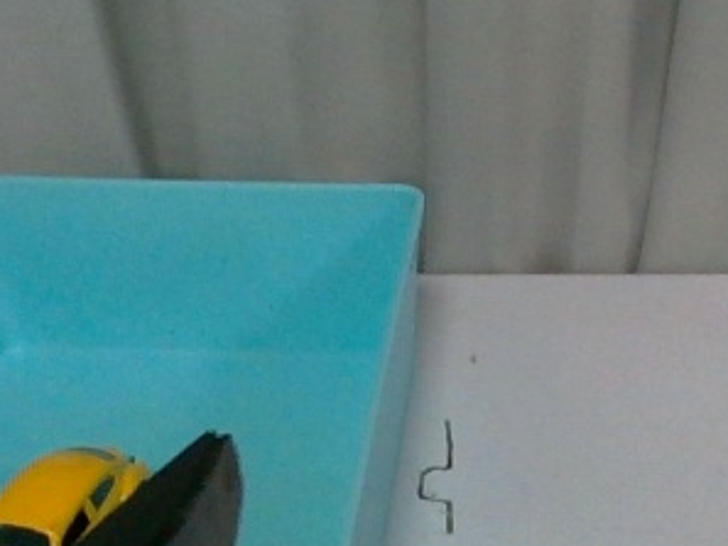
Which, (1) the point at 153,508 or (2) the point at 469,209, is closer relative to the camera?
(1) the point at 153,508

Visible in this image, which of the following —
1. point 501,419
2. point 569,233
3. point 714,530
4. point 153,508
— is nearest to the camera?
point 153,508

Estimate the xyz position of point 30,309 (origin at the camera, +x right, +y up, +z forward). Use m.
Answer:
(-0.175, -0.019, 0.545)

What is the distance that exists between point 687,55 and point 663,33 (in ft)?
0.06

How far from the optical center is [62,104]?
538mm

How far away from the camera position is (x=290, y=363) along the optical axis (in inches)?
20.75

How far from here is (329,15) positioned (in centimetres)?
49.5

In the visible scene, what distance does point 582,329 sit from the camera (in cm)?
54.1

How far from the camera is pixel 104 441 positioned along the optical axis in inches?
19.36

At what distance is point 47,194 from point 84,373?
9.8 centimetres

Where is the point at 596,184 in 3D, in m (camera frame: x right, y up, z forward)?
(0.132, 0.050, 0.541)

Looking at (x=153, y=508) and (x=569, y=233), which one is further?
(x=569, y=233)

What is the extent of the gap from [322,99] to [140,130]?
0.348 feet

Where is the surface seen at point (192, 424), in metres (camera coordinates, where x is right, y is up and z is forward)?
(-0.082, -0.074, 0.496)

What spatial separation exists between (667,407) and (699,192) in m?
0.13

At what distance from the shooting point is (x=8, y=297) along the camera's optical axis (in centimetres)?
54.2

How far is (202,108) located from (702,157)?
273 mm

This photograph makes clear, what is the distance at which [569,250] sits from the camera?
0.57m

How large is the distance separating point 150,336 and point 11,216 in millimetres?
93

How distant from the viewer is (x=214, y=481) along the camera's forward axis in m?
0.10

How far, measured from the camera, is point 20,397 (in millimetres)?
523

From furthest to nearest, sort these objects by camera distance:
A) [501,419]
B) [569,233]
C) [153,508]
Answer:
[569,233] → [501,419] → [153,508]
